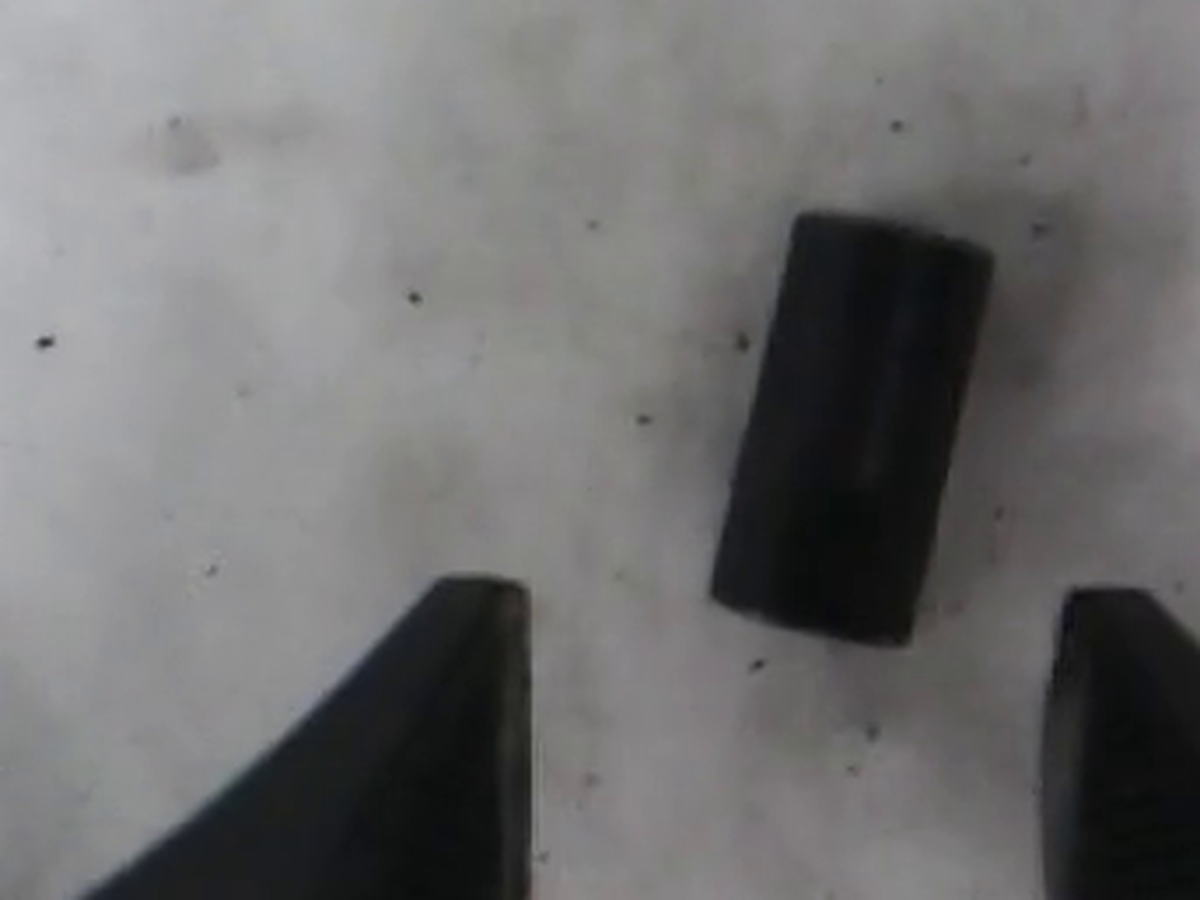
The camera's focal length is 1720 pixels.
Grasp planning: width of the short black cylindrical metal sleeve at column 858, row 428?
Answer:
roughly 1.7 cm
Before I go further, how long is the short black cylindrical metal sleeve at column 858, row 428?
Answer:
Best guess, 3.4 cm.
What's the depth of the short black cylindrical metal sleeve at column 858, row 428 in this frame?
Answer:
Its depth is about 13.9 cm.
